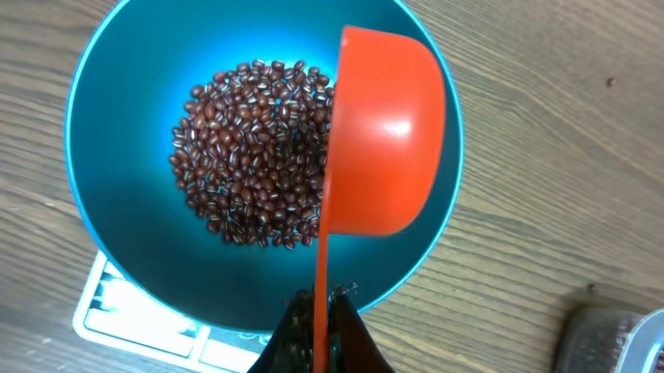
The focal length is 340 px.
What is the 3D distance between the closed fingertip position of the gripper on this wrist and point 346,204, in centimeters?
3.0

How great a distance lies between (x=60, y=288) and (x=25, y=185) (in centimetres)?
7.0

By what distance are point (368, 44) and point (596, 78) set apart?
30.2 centimetres

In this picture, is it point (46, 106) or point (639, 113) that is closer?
point (46, 106)

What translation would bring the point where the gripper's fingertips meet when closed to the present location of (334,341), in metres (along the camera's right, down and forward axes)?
(0.001, -0.003, -0.026)

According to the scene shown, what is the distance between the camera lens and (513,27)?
0.919 feet

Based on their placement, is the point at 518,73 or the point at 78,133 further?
the point at 518,73

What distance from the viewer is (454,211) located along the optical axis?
10.40 inches

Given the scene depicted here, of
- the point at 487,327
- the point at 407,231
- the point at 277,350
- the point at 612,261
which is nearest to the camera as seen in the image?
the point at 277,350

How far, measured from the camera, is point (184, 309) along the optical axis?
13.5 cm

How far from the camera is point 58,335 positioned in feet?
0.70

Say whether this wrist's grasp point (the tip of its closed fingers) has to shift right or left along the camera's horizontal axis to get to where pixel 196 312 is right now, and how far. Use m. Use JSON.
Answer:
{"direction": "left", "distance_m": 0.054}

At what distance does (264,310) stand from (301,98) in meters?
0.12

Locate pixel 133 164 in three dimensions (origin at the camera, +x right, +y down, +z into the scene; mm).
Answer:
(-96, -10, 164)

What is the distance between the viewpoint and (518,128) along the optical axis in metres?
0.28

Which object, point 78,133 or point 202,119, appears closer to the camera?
point 78,133

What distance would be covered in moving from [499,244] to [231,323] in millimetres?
221

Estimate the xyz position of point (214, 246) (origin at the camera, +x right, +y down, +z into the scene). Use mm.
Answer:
(-64, 34, 186)

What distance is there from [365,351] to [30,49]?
11.06 inches

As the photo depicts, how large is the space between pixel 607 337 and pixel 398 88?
26.5cm

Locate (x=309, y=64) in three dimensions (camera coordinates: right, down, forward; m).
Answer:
(-0.012, -0.073, 0.203)

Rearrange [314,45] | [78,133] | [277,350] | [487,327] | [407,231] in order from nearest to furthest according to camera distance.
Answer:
[277,350] < [78,133] < [407,231] < [314,45] < [487,327]

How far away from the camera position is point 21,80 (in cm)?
21.6

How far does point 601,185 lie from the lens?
0.29 m

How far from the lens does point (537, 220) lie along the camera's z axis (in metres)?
0.28

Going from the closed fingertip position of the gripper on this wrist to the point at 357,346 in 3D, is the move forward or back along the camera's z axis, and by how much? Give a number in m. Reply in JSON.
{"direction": "back", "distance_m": 0.033}

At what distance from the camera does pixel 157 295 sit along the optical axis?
0.433ft
